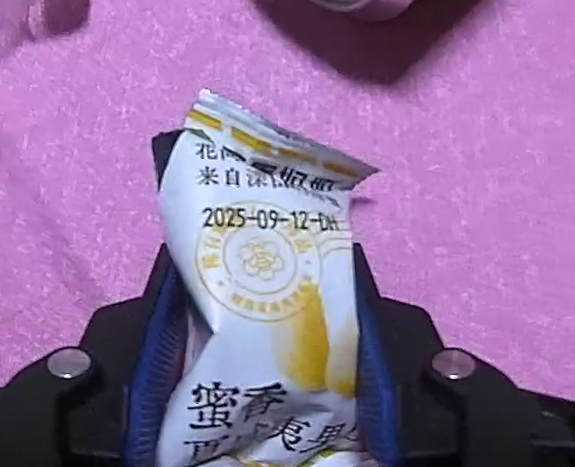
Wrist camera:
Tell me if the surface at column 494, row 278 is nearer to the camera than 9.9 inches. Reply YES or NO.
Answer: YES
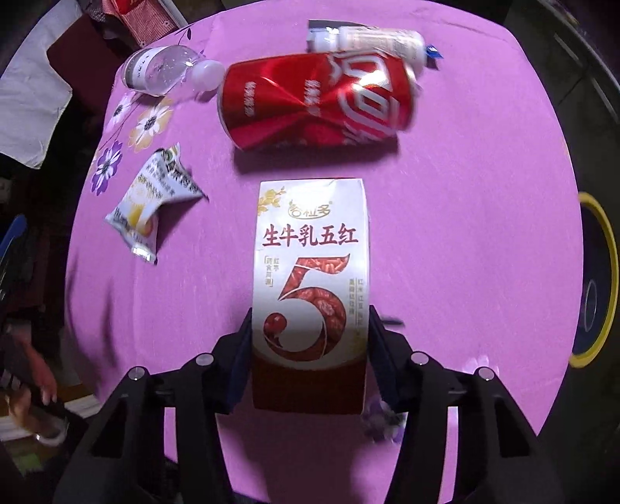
Tell me if the surface at column 242, row 259 is nearer to the camera than 4 inches. Reply YES or NO.
Answer: NO
